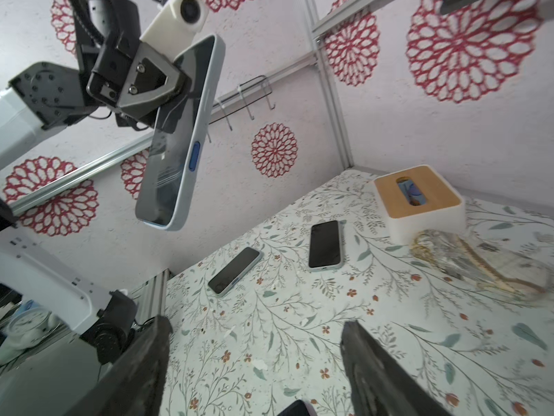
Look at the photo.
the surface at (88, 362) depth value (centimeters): 53.7
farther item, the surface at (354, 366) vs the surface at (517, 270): surface at (517, 270)
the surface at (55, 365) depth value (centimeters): 57.9
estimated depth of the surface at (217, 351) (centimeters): 43.7
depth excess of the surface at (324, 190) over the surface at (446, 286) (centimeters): 40.3
